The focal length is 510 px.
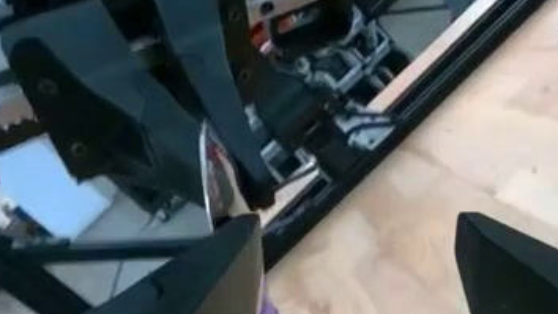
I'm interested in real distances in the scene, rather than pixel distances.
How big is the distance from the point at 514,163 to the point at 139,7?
0.39 meters

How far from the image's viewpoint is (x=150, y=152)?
0.471ft

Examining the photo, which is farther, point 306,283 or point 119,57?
point 306,283

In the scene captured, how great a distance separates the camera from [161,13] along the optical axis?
0.497 ft

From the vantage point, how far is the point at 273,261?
649 millimetres

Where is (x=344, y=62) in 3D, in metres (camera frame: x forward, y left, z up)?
(2.352, -0.307, 0.440)

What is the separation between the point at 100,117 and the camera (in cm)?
16.1

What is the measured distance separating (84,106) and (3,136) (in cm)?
3.6

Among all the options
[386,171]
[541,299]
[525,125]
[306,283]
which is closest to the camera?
[541,299]

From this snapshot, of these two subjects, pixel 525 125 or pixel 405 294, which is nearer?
pixel 405 294

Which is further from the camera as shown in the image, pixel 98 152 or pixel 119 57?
pixel 98 152

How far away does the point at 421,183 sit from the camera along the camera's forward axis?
1.782 ft

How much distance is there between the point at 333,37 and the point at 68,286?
52.3 cm

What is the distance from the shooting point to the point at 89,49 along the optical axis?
0.14m

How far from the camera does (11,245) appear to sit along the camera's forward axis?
587 mm

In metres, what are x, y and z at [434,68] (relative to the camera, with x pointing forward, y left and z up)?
(0.690, -0.215, 0.122)

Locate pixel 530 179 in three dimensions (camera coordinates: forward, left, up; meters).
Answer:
(0.421, -0.214, -0.019)

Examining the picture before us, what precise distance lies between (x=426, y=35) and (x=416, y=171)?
3.20m

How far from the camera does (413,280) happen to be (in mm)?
440

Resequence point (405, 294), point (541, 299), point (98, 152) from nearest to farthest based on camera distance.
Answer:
point (541, 299)
point (98, 152)
point (405, 294)

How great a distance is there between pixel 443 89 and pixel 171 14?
0.55 metres

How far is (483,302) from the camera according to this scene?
91 millimetres

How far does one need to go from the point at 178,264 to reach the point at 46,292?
59.9 centimetres
